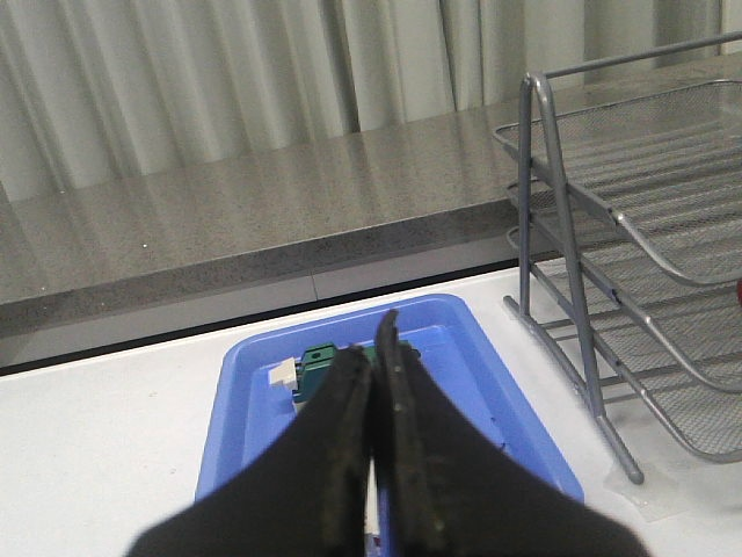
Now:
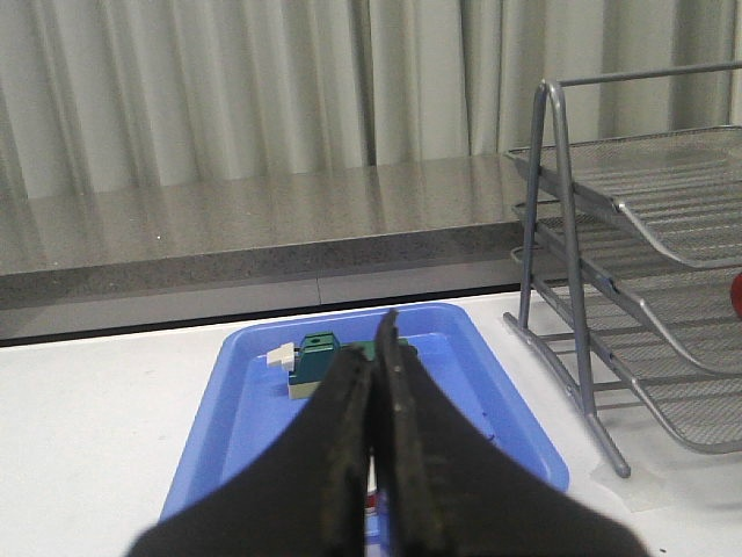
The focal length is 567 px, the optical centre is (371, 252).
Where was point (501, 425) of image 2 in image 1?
[509, 430]
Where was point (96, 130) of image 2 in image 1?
[68, 125]
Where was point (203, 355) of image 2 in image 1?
[205, 371]
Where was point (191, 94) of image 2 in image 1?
[161, 77]
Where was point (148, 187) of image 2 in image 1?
[130, 178]
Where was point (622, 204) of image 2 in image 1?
[620, 216]
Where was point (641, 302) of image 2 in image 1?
[647, 318]
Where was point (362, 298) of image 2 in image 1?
[358, 290]
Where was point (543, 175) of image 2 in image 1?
[534, 167]
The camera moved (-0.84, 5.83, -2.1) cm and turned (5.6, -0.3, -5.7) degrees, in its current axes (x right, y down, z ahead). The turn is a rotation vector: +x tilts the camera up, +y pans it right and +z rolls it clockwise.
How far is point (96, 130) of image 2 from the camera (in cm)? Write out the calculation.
Same point in image 1: (68, 125)
Lens distortion: small
With the camera's turn undone = (68, 125) rotated by (-5.6, 0.3, 5.7) degrees = (89, 154)
Parallax in y = 154 - 130 = 24 px
Pixels from centre = 154 - 252 = -98 px
Depth = (focal length * move down - pixels from centre * move ahead) / parallax = (567 * 5.83 - (-98) * (-2.1)) / 24 = (3305.61 - 205.8) / 24 = 3099.81 / 24 = 129.2 cm
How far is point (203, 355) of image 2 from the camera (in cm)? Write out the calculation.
Same point in image 1: (205, 371)
Lens distortion: small
With the camera's turn undone = (205, 371) rotated by (-5.6, 0.3, 5.7) degrees = (190, 412)
Parallax in y = 412 - 355 = 57 px
Pixels from centre = 412 - 252 = 160 px
Depth = (focal length * move down - pixels from centre * move ahead) / parallax = (567 * 5.83 - 160 * (-2.1)) / 57 = (3305.61 - (-336)) / 57 = 3641.61 / 57 = 63.9 cm
